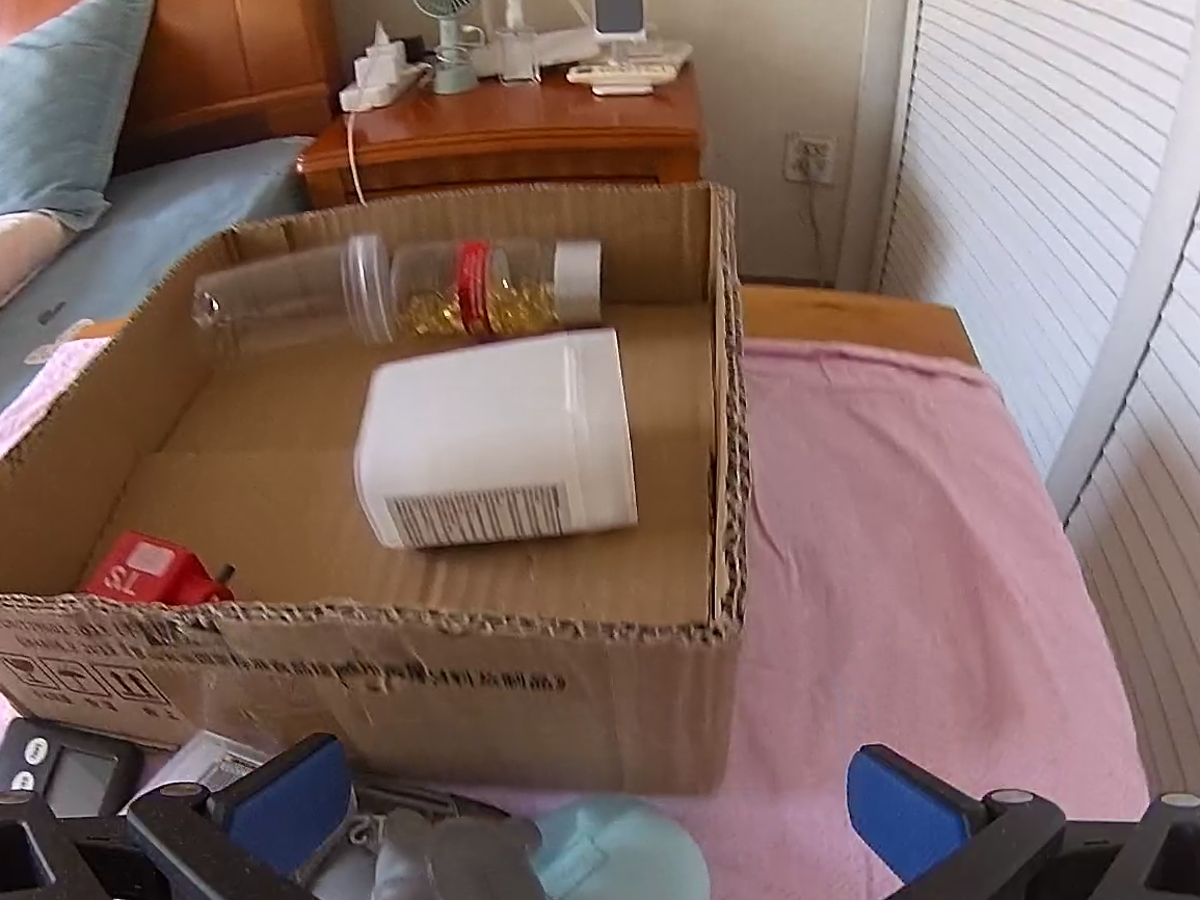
If a hook dragged the red block seen at (x=156, y=570) horizontally until it reached the nearer side edge of the picture, would it move right or left?
Left

If the two objects were actually the same size, which would look bigger in the image, the timer or the pill bottle seen at (x=494, y=289)?
The timer

Suppose each object is pasted where the other one was. Is the timer now to the right or left of the white jar?
Right

If the wrist camera were aimed at the red block seen at (x=156, y=570), which way should it pan to aim at the pill bottle seen at (x=494, y=289), right or left?
Right

Which side of the timer do I nudge, left or right, so it ends up closer to the middle of the image?
Left

If the pill bottle seen at (x=494, y=289) were picked up and set down right beside the timer, would it have moved mostly away from the camera or toward the camera?
Toward the camera

